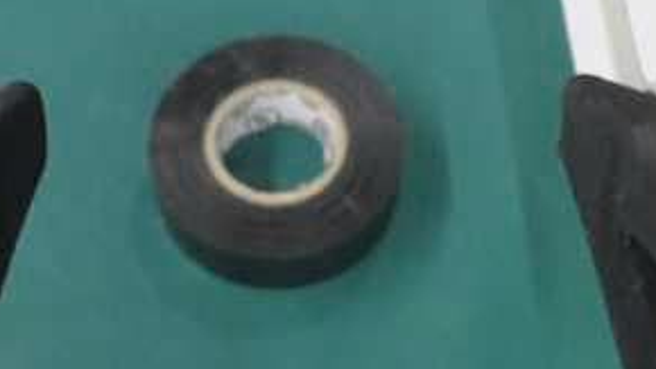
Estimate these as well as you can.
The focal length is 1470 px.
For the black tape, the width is 6.5 centimeters.
